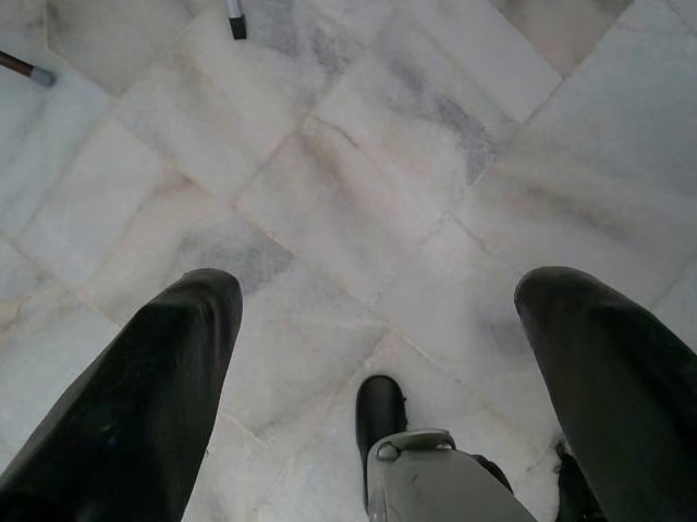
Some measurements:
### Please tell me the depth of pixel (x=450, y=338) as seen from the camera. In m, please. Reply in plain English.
Pixel (x=450, y=338) sits 0.641 m from the camera.

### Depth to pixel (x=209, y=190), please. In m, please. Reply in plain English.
The camera is separated from pixel (x=209, y=190) by 0.682 m.

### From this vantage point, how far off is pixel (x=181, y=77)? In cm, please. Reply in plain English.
Pixel (x=181, y=77) lies at roughly 71.3 cm from the camera.

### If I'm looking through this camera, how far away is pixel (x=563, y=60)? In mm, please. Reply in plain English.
The camera sees pixel (x=563, y=60) at a depth of 708 mm.

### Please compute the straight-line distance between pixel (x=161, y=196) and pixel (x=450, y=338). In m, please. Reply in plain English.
The segment joining pixel (x=161, y=196) and pixel (x=450, y=338) has a length of 0.486 m.

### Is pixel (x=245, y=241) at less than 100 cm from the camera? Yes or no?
Yes

